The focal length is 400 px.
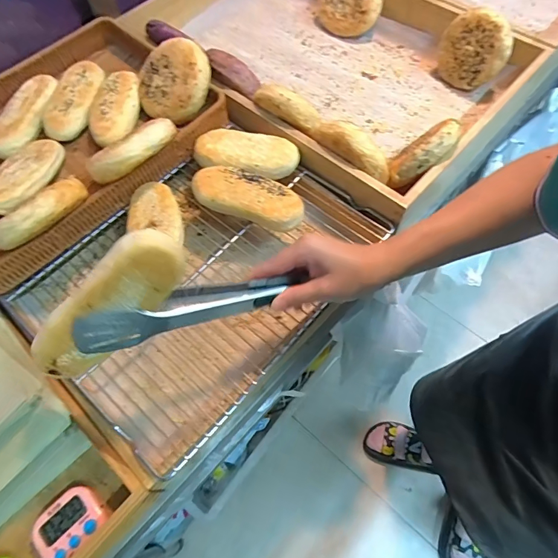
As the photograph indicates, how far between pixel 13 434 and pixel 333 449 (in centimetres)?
95.6

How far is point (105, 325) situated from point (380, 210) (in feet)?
1.169

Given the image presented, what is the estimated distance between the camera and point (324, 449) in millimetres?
1172

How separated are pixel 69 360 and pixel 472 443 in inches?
25.94

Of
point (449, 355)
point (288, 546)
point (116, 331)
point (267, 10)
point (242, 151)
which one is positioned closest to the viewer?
point (116, 331)

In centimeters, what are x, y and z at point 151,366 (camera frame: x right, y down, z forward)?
(-15.2, 10.4, 47.5)

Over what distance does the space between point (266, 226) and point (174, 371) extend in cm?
21.3

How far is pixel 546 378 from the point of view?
1.600 feet

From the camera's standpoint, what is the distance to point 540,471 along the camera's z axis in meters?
0.508

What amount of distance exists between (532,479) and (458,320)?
33.19 inches

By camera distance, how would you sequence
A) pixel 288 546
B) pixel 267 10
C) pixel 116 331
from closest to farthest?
pixel 116 331 → pixel 267 10 → pixel 288 546

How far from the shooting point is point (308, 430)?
118.4 centimetres

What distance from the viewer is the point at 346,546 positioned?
107.8cm

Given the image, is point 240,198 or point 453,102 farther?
point 453,102

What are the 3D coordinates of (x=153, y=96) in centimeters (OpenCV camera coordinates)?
(-18.3, -26.6, 58.0)

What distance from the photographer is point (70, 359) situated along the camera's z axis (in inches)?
13.05

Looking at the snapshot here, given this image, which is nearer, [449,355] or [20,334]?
[20,334]

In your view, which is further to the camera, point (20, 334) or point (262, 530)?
point (262, 530)

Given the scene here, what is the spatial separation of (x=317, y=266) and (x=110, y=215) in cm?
31.4

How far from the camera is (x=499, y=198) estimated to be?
373 millimetres

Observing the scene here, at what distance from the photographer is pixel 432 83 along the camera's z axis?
674 millimetres

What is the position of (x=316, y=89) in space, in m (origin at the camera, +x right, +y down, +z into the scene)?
(0.066, -0.335, 0.702)

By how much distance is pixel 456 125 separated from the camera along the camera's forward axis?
0.495 metres
